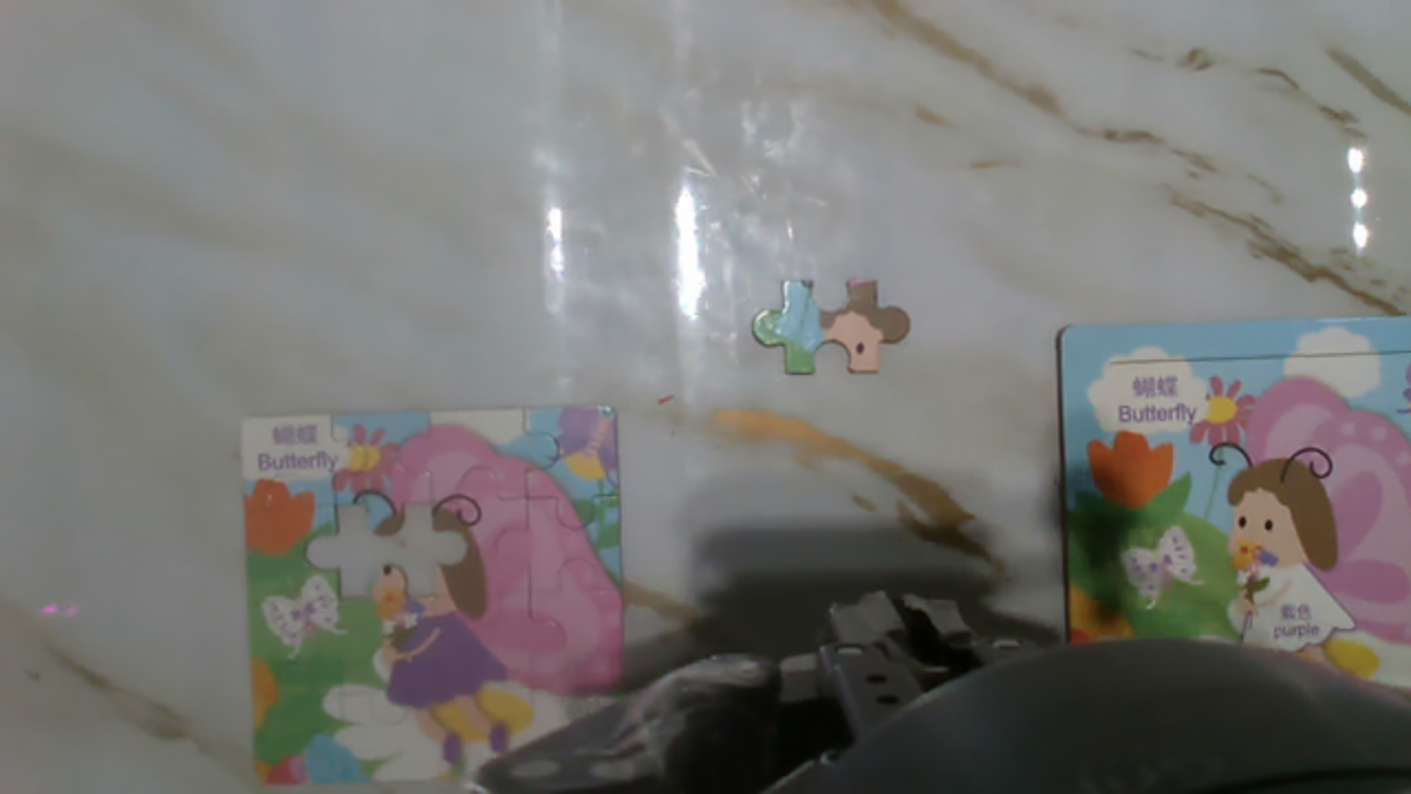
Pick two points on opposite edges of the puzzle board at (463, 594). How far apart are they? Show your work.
Actual size ≈ 11.9 cm
Edge pixels: (250, 602), (618, 589)
Size in pixels = sqrt((618 - 250)^2 + (602 - 589)^2) = 368 px
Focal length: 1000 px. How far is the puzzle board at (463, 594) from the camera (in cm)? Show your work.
Distance = focal length * actual size / size in pixels = 1000 * 11.9 / 368 = 32.3 cm
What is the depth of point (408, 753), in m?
0.33
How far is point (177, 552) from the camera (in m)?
0.33
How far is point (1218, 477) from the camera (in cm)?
33.0
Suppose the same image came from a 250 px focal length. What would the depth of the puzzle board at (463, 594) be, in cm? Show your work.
Distance = focal length * actual size / size in pixels = 250 * 11.9 / 368 = 8.1 cm
